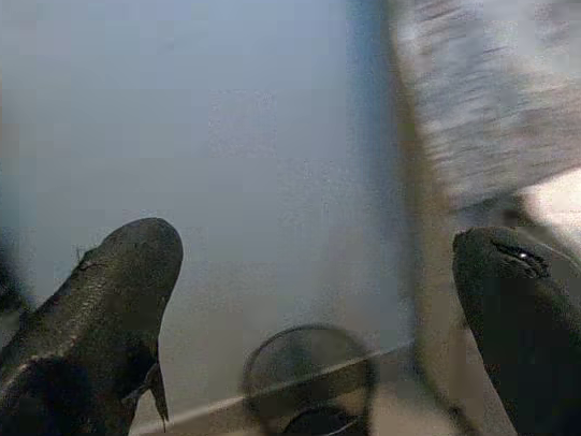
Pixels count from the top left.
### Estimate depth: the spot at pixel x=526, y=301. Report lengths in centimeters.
It's about 7.5 cm away.

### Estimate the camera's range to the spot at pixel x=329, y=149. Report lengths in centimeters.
The depth is 79.3 cm.

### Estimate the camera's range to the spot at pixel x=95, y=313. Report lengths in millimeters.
66 mm or so.

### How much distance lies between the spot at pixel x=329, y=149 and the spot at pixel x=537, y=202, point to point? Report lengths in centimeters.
Approximately 34.3 cm.

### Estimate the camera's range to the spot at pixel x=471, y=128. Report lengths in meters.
Approximately 0.620 m.

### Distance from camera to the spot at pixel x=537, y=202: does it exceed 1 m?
No

